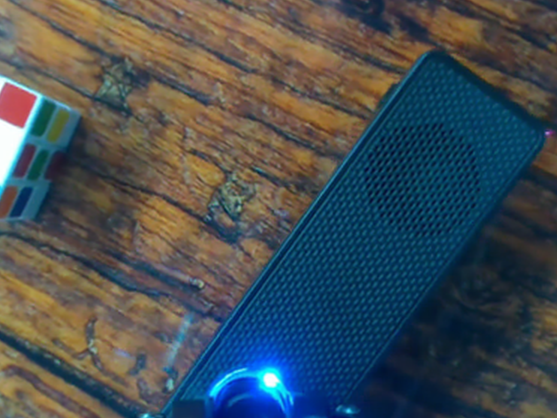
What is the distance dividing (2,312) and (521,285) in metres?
0.249

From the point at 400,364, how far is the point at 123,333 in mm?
134

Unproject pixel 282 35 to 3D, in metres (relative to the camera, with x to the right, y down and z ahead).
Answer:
(0.002, -0.082, 0.322)

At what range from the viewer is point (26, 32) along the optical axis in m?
0.321

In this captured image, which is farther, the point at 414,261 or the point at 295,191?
the point at 295,191

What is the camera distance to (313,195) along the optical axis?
32.4 centimetres

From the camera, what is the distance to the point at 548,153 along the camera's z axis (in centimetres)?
32.5

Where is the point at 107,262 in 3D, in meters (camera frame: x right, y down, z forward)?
(-0.083, 0.026, 0.324)

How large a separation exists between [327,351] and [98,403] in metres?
0.125

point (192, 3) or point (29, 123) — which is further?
point (192, 3)

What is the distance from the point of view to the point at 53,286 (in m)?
0.324

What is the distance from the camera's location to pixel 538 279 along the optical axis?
0.324m

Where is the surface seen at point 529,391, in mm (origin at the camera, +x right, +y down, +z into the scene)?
(119, 87, 324)

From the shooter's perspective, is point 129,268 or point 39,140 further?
point 129,268

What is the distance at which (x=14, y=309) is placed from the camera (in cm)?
32.4

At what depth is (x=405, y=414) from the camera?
1.066 feet

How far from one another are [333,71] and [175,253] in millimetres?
115

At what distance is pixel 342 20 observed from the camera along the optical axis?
12.70 inches

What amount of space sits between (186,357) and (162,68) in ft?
0.457

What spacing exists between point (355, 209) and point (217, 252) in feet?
0.273

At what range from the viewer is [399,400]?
12.79 inches
